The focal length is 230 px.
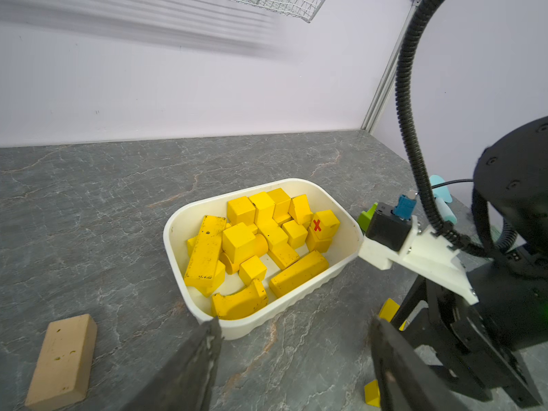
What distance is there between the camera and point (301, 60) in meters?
0.60

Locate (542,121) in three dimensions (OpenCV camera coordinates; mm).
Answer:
(142, -41, 111)

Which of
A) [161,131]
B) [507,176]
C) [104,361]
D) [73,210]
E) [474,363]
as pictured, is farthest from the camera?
[161,131]

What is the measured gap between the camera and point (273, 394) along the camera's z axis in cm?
23.6

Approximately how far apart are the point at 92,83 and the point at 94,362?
1.428 feet

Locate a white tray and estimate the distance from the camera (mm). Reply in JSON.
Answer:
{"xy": [185, 214], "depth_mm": 301}

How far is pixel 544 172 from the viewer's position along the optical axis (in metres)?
0.10

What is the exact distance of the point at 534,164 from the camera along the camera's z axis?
104 mm

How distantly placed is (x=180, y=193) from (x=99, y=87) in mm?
248

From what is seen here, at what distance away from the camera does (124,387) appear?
0.22 metres

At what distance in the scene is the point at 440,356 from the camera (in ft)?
0.52

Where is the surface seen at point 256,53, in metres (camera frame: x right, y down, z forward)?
(-0.038, -0.333, 0.540)

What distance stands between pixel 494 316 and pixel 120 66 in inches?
24.03

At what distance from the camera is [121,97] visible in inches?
18.54

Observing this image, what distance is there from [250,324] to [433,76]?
0.80m

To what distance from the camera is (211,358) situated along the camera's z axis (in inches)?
3.54

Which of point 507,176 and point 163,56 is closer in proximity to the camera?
point 507,176

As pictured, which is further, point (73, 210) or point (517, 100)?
point (517, 100)
